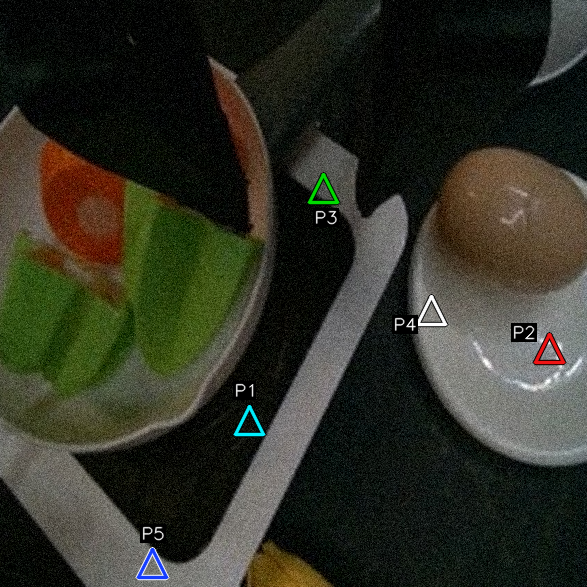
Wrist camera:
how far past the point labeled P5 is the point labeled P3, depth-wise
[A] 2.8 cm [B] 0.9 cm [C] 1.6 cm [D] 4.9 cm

A

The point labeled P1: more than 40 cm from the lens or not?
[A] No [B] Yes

A

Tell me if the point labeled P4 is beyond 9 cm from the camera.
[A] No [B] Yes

B

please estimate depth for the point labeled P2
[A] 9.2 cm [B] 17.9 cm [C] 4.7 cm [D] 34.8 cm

B

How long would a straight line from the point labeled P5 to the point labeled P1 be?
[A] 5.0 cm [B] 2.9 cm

A

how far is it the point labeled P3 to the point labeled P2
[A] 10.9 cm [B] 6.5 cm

A

